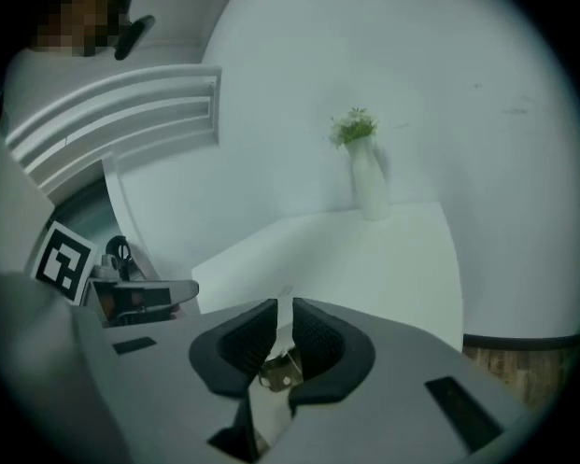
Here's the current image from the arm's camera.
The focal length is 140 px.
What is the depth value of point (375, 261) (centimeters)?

24.0 centimeters

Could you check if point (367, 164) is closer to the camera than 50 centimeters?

Yes

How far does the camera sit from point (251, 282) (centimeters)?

34.4 centimeters

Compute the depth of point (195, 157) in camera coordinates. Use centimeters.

102.0 centimeters

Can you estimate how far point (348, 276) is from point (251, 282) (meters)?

0.234 meters

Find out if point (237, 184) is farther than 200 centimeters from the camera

No

